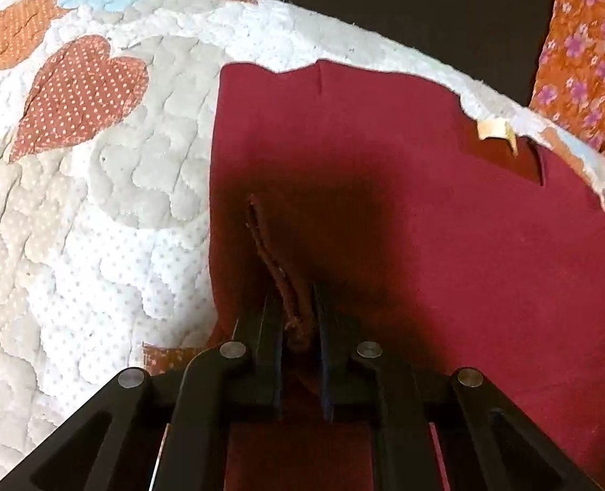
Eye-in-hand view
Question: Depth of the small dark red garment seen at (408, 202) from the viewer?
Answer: 15.5 centimetres

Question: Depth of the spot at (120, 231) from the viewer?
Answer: 13.4 centimetres

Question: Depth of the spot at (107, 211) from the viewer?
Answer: 13.4 centimetres

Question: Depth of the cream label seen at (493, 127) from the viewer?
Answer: 21.2 centimetres

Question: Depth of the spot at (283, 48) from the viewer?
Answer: 19.8 centimetres

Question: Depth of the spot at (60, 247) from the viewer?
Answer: 12.2 centimetres

